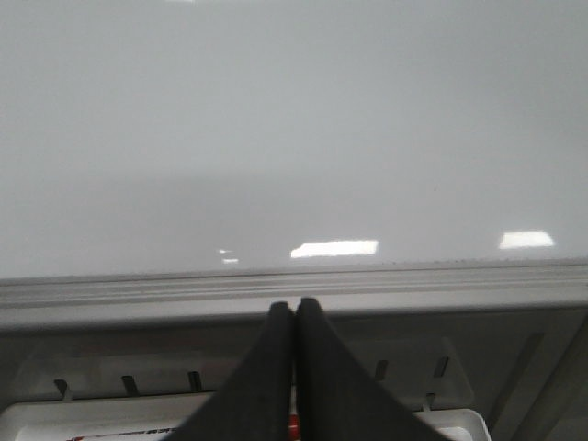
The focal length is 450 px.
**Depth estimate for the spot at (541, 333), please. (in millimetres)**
It's about 231 millimetres away.

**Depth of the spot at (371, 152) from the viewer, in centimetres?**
I'd say 19.7 centimetres.

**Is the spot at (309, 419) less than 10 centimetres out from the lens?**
Yes

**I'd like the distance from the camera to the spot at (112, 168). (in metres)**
Around 0.186 metres.

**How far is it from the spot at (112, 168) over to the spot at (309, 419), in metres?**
Roughly 0.144 metres in a straight line.

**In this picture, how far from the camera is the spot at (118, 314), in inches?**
Depth: 7.4 inches.

